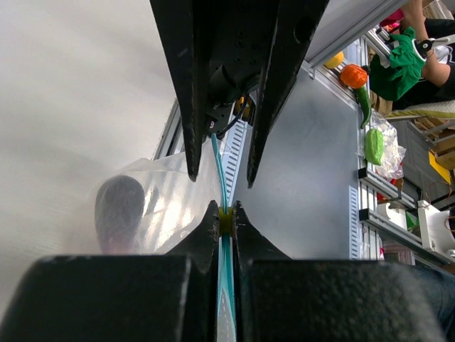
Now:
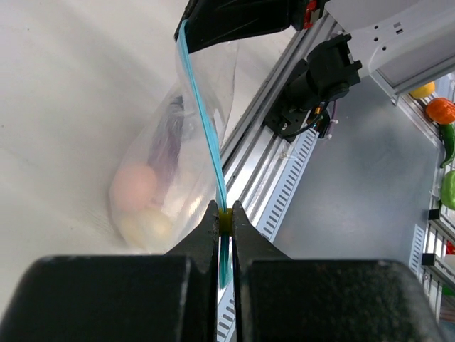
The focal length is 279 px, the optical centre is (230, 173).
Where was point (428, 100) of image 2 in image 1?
[341, 68]
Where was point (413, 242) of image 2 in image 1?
[349, 202]
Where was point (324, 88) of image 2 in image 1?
[241, 82]
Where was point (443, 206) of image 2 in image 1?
[369, 163]
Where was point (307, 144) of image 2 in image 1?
[238, 136]
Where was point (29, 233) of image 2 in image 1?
out of view
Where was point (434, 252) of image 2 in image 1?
[367, 206]
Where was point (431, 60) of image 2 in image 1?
[336, 33]
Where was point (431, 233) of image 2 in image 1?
[363, 189]
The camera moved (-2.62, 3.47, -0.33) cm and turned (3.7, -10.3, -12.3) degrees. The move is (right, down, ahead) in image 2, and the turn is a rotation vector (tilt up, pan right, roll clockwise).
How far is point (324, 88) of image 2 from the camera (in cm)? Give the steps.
Match in image 1: (241, 82)
Lens distortion: small
With the camera's turn undone = (241, 82) rotated by (-3.7, 10.3, 12.3) degrees = (309, 109)
Parallax in y = 109 - 88 = 21 px
Pixels from centre = 109 - 173 = -64 px
Depth = (focal length · move down - pixels from centre · move ahead) / parallax = (279 · 3.47 - (-64) · (-0.33)) / 21 = (968.13 - 21.12) / 21 = 947.01 / 21 = 45.1 cm
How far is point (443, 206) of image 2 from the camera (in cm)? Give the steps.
Match in image 1: (369, 163)
Lens distortion: small
With the camera's turn undone = (369, 163) rotated by (-3.7, 10.3, 12.3) degrees = (436, 220)
Parallax in y = 220 - 206 = 14 px
Pixels from centre = 220 - 173 = 47 px
Depth = (focal length · move down - pixels from centre · move ahead) / parallax = (279 · 3.47 - 47 · (-0.33)) / 14 = (968.13 - (-15.51)) / 14 = 983.64 / 14 = 70.3 cm
